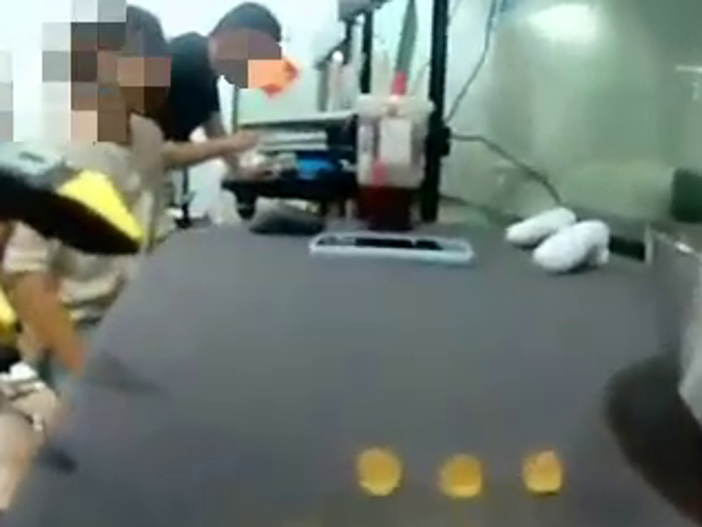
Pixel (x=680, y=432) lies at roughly 17.0 centimeters from the camera.
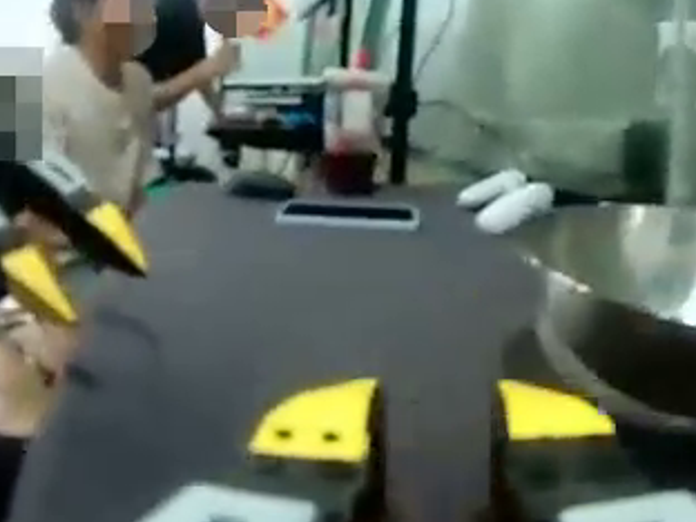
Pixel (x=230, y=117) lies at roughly 182.8 centimeters from the camera.
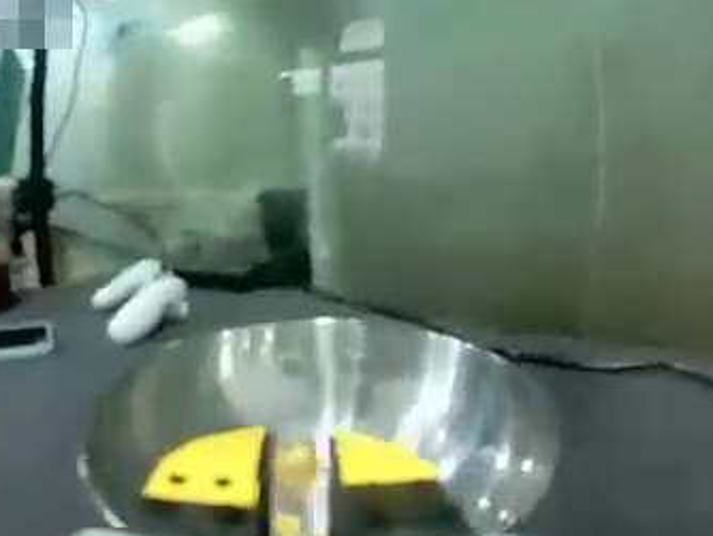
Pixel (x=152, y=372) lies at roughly 20.0 centimeters from the camera.
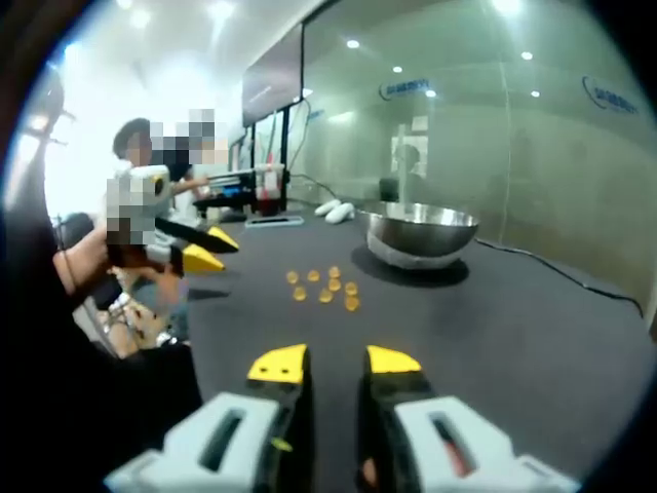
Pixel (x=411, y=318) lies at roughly 21.1 centimeters from the camera.
